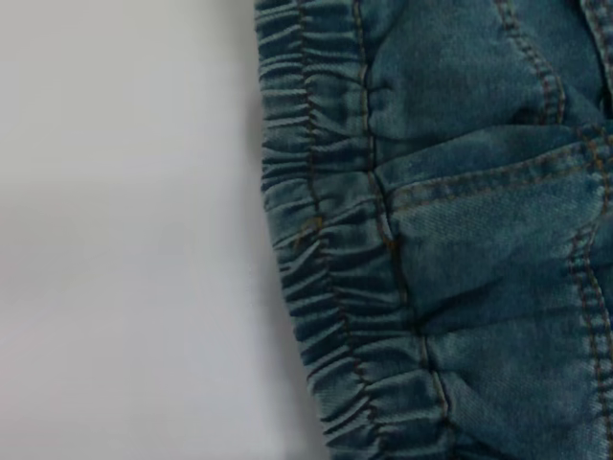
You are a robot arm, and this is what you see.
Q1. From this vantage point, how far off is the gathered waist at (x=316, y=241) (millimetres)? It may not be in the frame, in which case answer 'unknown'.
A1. The gathered waist at (x=316, y=241) sits about 225 mm away.

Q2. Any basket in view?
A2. no

